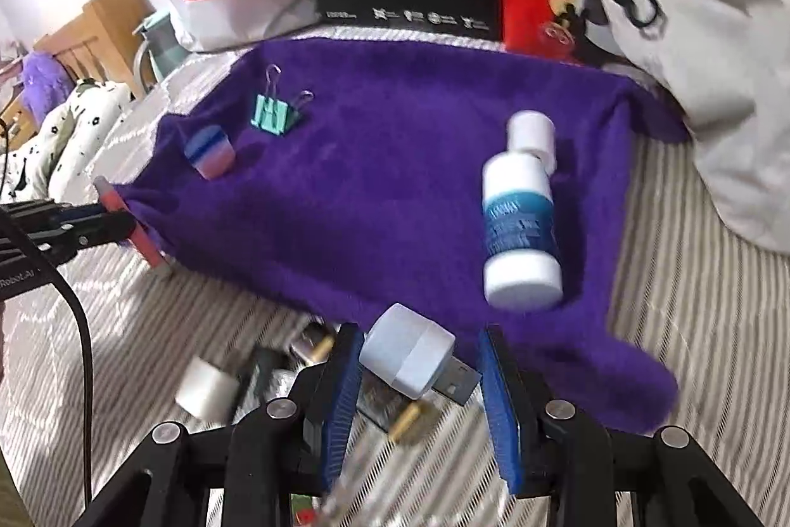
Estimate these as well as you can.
- Scanning the photo bottom row first and moving up, which gets encountered later, the white charger block at x=407, y=349 or the bottle at x=520, y=269?
- The bottle.
- Starting from the centre of the picture, which direction leads toward the bottle at x=520, y=269, left or right?
- Right.
- Turn the image upside down: which of the white charger block at x=407, y=349 or the bottle at x=520, y=269 would now appear higher?
- The white charger block.
- If the bottle at x=520, y=269 and the white charger block at x=407, y=349 swapped places, would the bottle at x=520, y=269 end up farther from the camera than it is now?
- No.
